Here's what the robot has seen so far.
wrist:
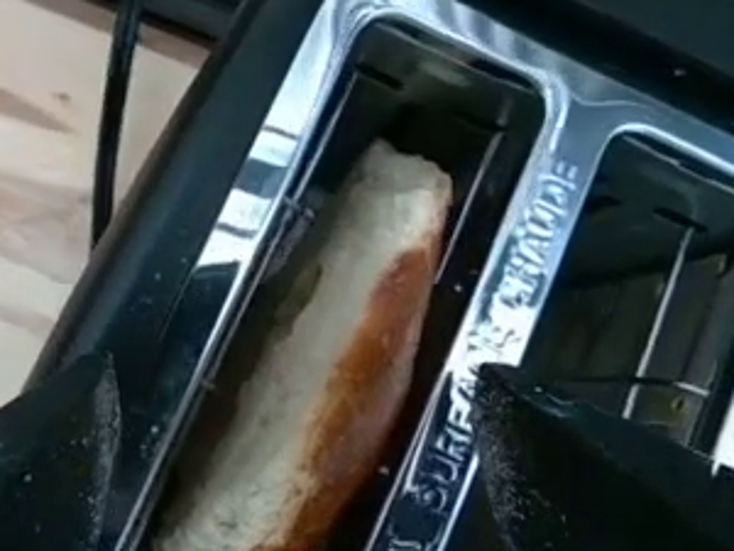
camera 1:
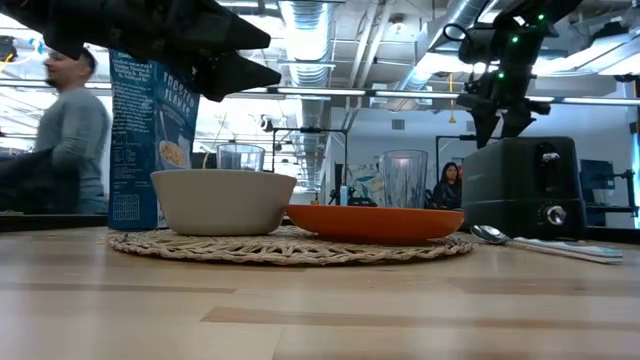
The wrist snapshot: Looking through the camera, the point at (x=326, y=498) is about 12.6 centimeters away.
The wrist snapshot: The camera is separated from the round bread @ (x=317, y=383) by 12.5 centimeters.
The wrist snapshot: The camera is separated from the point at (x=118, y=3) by 27.1 centimeters.
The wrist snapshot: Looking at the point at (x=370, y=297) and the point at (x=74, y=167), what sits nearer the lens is the point at (x=370, y=297).
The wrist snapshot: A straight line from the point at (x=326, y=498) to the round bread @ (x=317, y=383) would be 1.8 centimeters long.
